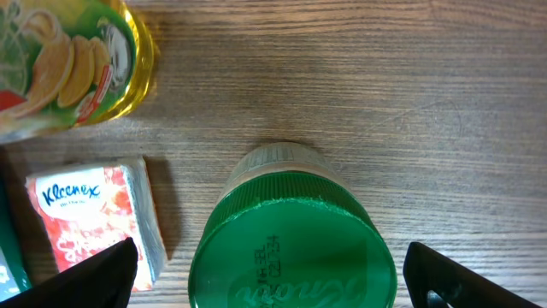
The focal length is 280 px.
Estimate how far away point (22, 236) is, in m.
0.18
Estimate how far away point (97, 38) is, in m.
0.10
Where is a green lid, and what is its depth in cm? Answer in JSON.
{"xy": [293, 252], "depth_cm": 8.4}
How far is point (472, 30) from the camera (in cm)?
14.5
